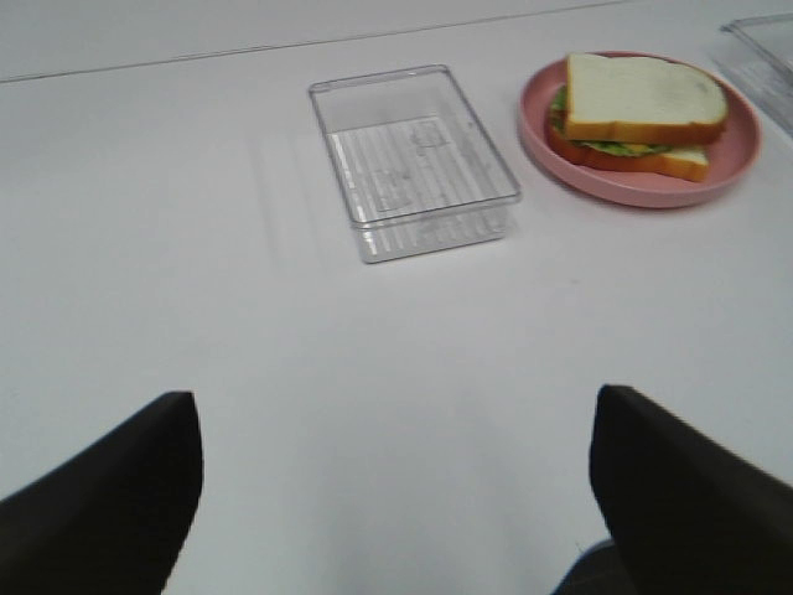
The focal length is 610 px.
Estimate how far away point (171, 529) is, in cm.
10.6
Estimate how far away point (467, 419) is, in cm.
39.1
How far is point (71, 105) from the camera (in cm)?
61.3
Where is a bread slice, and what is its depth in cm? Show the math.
Position in the image: (626, 99)
Edges: (567, 96), (726, 104)
Apparent size = sqrt((726 - 567)^2 + (104 - 96)^2) = 159 px
Physical size ≈ 13.3 cm
Distance from the camera = focal length * physical size / apparent size = 610 * 13.3 / 159 = 51.0 cm
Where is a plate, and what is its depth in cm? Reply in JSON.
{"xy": [734, 154], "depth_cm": 53.9}
